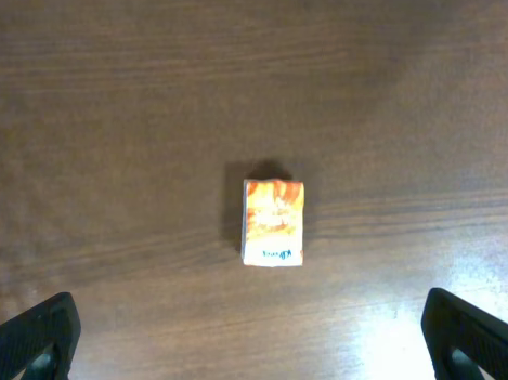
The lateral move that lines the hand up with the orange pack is 16 mm to the right.
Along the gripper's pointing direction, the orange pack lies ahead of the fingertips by 194 mm.
